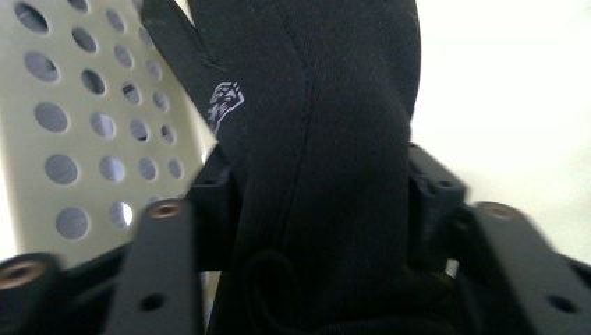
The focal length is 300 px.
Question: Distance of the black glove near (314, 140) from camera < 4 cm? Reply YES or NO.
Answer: NO.

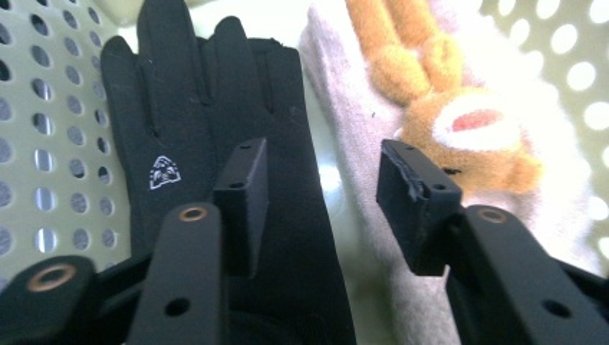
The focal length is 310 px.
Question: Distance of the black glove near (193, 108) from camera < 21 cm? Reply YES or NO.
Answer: YES.

